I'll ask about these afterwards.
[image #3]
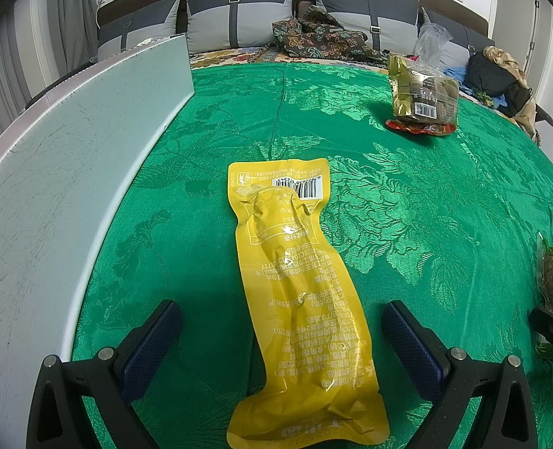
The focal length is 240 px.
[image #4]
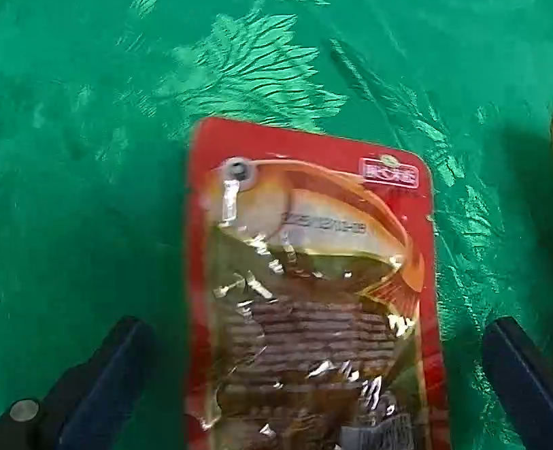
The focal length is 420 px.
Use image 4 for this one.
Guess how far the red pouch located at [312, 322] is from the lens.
109 millimetres.
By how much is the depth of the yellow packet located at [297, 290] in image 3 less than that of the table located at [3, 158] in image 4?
44 millimetres.
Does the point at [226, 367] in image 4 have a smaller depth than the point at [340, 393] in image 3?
No.
